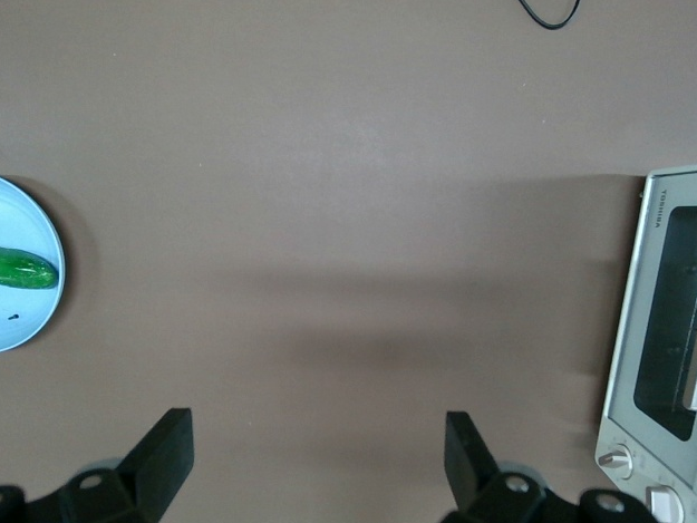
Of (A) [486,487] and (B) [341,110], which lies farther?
(B) [341,110]

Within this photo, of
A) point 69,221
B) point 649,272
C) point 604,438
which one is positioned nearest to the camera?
point 649,272

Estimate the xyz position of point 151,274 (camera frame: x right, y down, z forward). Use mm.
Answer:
(-252, 17, 549)

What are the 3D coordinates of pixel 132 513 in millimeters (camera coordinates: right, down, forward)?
(-40, 47, 79)

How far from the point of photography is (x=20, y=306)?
55.7 cm

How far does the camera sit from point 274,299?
0.547 metres

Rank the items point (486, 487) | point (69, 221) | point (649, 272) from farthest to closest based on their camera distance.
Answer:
1. point (69, 221)
2. point (649, 272)
3. point (486, 487)

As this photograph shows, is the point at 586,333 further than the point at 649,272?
Yes

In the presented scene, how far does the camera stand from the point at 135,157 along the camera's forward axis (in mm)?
532

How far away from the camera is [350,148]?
1.714 feet

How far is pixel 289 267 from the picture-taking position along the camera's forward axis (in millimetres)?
542

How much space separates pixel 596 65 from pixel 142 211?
0.578 m

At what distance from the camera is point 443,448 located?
56.2cm

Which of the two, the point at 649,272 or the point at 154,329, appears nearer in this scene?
the point at 649,272

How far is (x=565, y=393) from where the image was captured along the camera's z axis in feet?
1.795

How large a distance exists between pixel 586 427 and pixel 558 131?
0.381m

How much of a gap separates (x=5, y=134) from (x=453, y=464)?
0.650 metres

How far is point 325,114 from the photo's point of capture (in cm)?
51.9

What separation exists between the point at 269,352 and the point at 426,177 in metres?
0.297

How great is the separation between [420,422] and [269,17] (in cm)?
53.7

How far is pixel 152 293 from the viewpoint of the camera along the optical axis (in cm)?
55.2

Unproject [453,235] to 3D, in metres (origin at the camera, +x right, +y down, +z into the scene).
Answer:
(0.129, -0.032, 0.530)

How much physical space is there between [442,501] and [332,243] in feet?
1.235
